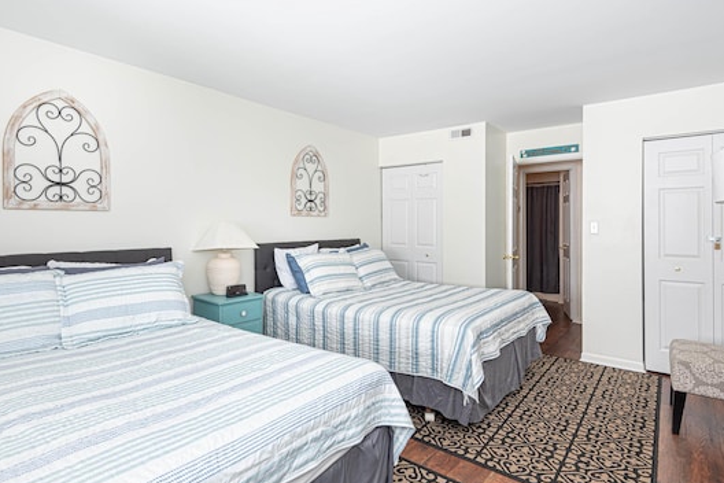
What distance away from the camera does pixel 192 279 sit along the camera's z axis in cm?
315

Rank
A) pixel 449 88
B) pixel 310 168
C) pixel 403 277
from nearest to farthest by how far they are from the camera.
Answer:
pixel 449 88
pixel 310 168
pixel 403 277

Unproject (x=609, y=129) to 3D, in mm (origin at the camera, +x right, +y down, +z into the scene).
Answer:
(2159, -986, 3727)

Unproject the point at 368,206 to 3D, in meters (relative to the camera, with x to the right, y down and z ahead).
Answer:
(0.06, -0.43, 5.02)

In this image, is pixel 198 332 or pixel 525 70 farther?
pixel 525 70

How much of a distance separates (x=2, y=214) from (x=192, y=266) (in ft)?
4.03

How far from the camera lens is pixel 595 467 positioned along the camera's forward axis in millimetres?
2265

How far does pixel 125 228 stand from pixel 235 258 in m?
0.83

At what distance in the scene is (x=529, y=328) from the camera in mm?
3309

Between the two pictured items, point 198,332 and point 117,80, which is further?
point 117,80

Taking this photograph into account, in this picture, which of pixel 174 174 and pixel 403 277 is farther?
pixel 403 277

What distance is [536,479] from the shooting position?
2157mm

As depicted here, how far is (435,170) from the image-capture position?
4.82m

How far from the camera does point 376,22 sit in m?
2.16

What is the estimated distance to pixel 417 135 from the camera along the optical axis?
4887 millimetres

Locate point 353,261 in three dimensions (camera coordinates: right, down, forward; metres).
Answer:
(-0.09, 0.18, 3.89)

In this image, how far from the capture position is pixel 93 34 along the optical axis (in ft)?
7.31

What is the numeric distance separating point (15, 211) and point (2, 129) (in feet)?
1.50

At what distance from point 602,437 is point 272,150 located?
3244 mm

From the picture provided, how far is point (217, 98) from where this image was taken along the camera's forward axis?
3290mm

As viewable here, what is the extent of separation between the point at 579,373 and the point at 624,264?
1.04 meters

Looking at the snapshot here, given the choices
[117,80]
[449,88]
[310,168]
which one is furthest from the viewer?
[310,168]

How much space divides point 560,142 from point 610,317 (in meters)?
1.91
